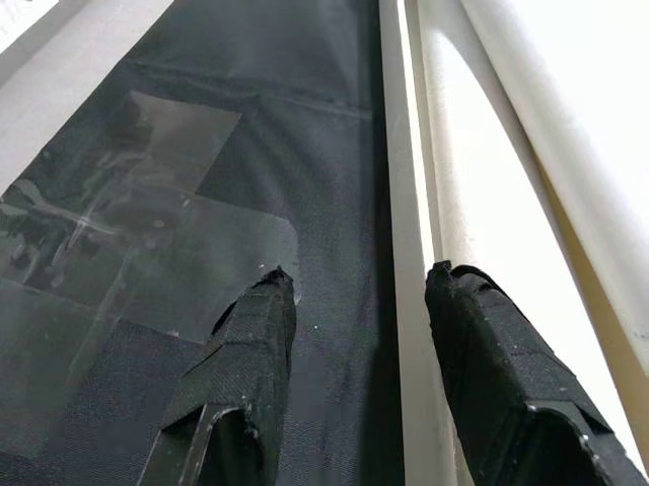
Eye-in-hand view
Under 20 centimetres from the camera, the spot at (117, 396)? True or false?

true

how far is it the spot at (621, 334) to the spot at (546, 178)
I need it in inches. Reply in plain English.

The spot at (546, 178) lies at a distance from the spot at (621, 334) of about 2.2 inches.

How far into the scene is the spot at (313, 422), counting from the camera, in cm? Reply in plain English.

The spot at (313, 422) sits 10.8 centimetres from the camera.

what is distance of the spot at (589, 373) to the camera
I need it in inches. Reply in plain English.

In this image, the depth of the spot at (589, 373) is roughly 4.1 inches.

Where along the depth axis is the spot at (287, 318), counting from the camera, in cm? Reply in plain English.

The spot at (287, 318) has a depth from the camera of 10.2 centimetres.

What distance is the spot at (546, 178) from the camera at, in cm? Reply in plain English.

From the lens, the spot at (546, 178) is about 14.1 centimetres away.

